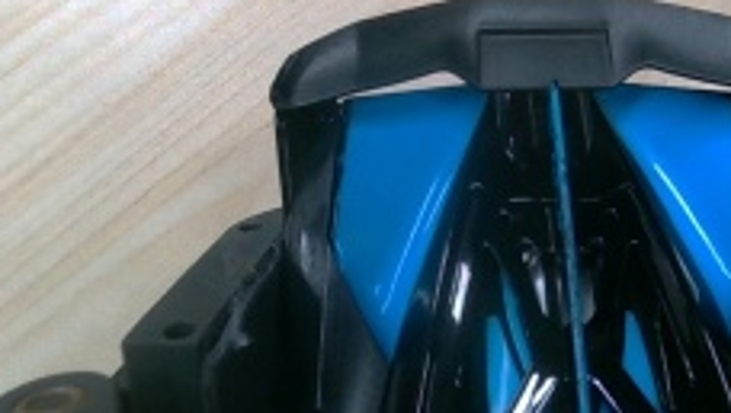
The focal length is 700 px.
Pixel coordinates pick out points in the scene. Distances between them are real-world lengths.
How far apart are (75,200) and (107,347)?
0.03 meters

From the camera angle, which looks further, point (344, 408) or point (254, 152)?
point (254, 152)

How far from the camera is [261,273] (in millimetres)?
78

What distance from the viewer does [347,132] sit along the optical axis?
79 mm

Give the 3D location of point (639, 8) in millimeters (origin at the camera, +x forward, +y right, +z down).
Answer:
(79, 33, -24)

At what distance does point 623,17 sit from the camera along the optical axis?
0.259 ft

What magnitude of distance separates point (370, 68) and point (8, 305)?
0.07m

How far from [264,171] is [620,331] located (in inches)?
2.83

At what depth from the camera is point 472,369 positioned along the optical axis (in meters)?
0.07

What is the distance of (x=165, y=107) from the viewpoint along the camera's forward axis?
0.13 metres

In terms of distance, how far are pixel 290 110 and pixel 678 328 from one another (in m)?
0.05

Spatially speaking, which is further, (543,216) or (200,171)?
(200,171)

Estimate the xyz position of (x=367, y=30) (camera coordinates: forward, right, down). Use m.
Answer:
(0.081, 0.000, -0.020)

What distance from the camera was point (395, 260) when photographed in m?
0.07

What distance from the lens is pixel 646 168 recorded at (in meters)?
0.07

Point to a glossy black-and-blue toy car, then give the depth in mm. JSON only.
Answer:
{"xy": [553, 305], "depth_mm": 70}

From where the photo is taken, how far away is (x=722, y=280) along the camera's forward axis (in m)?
0.07
